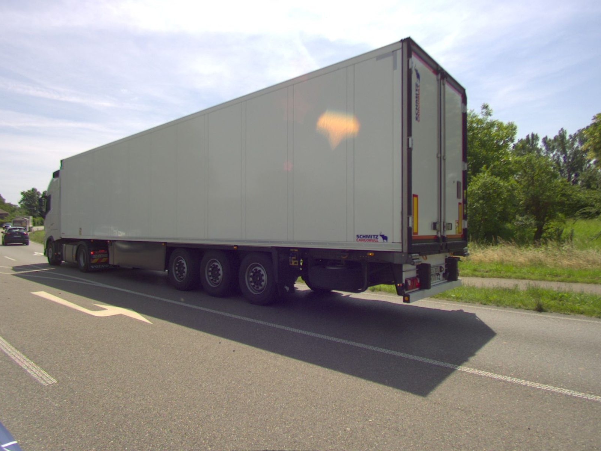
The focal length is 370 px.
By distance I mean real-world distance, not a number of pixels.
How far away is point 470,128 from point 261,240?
382 centimetres

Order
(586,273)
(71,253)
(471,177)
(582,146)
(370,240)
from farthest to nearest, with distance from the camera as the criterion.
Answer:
(71,253), (582,146), (586,273), (370,240), (471,177)

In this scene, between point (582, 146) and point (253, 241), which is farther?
point (582, 146)

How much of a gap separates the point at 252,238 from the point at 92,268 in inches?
299

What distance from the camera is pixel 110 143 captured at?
10776 mm

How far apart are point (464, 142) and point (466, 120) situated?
10.4 inches

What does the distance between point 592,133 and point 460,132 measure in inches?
370

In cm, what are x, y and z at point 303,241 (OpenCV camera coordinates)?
(4, 27, 629)

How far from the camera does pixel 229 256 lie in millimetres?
8034

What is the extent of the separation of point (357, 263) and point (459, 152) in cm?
348

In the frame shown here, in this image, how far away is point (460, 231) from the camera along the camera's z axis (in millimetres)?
4773

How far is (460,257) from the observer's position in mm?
4767

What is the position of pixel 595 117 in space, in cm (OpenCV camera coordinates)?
(900, -323, 1207)

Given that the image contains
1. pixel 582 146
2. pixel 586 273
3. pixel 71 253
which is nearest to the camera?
pixel 586 273

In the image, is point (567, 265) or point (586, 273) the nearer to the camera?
point (586, 273)

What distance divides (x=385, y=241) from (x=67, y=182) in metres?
13.2

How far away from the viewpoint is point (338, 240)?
19.2ft

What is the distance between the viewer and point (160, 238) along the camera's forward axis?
9.12m

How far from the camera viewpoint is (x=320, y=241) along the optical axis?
240 inches

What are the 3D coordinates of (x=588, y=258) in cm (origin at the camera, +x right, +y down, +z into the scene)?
(945, 104, 1299)

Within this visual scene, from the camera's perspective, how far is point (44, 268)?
13320mm

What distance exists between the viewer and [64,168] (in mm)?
13857

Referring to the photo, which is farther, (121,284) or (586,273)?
(586,273)
